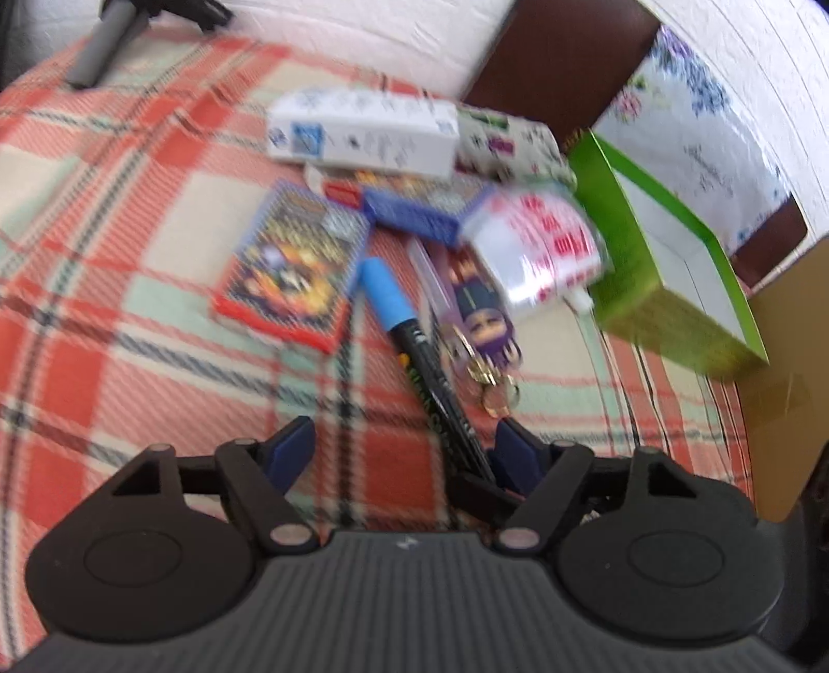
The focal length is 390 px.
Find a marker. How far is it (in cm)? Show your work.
Pixel: (418, 358)
Edge pixels: (409, 380), (440, 365)
Apparent size = √((440 - 409)² + (380 - 365)²) = 34 px
Physical size ≈ 1.5 cm
Depth = focal length · physical size / apparent size = 390 · 1.5 / 34 = 17.2 cm
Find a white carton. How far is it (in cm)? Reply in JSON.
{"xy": [332, 127], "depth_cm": 19.3}
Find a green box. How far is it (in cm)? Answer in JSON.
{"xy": [672, 295], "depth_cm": 21.8}
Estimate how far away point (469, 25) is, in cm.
32.6
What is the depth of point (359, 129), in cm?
19.3
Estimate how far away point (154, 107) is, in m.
0.20
